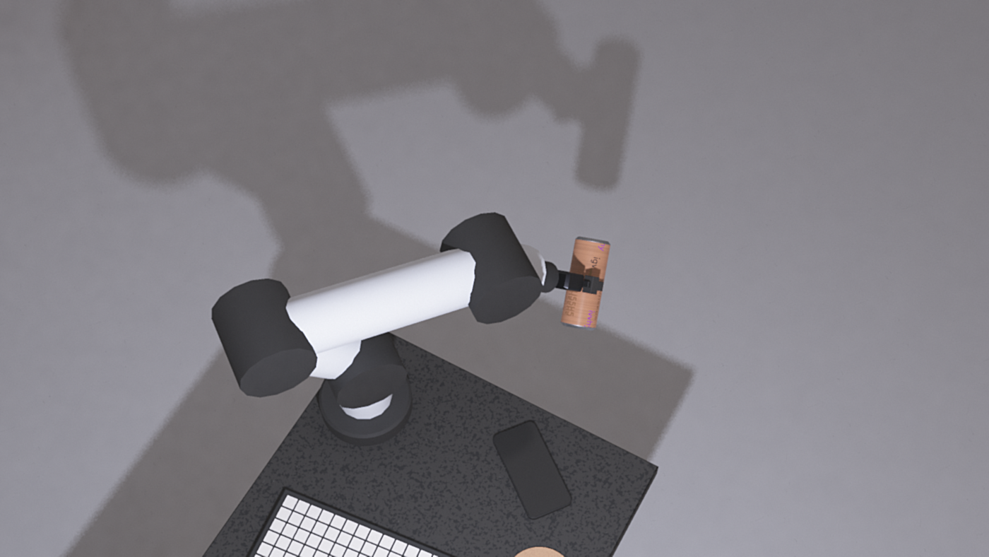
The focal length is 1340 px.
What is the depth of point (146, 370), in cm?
273.0
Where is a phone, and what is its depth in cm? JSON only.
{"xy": [532, 470], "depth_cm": 192.9}
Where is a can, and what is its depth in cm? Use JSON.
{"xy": [588, 264], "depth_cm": 195.9}
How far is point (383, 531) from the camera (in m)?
1.875
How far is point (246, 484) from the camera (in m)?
2.600
